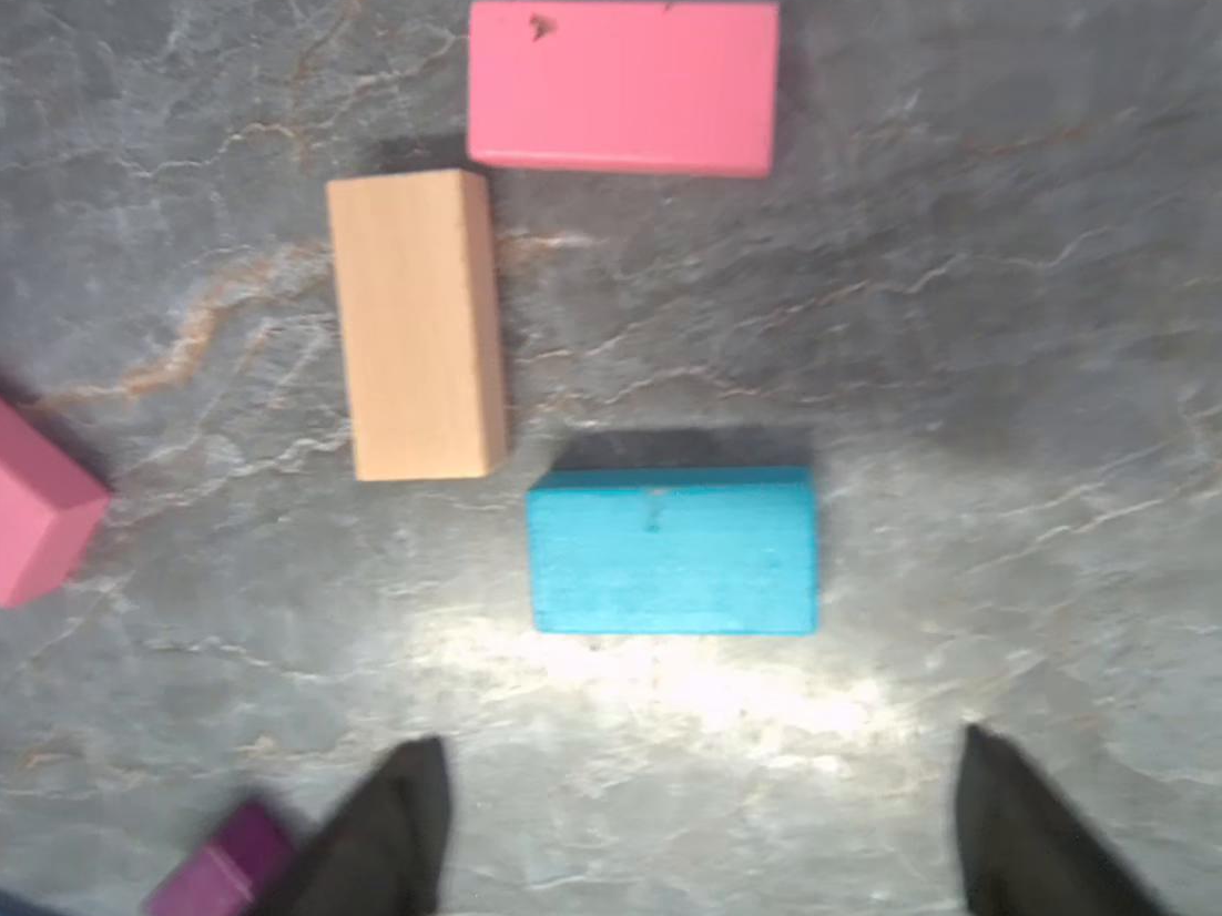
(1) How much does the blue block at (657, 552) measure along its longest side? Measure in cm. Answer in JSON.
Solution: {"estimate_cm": 5.9}
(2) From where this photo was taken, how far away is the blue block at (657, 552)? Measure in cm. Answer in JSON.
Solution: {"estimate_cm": 15.3}
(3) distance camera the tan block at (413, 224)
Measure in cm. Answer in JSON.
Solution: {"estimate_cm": 15.3}
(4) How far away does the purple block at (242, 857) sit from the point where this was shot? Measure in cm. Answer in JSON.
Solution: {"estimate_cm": 17.8}
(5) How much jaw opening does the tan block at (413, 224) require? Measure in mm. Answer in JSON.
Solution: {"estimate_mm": 32}
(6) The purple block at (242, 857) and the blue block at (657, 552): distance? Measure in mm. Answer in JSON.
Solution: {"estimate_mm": 128}
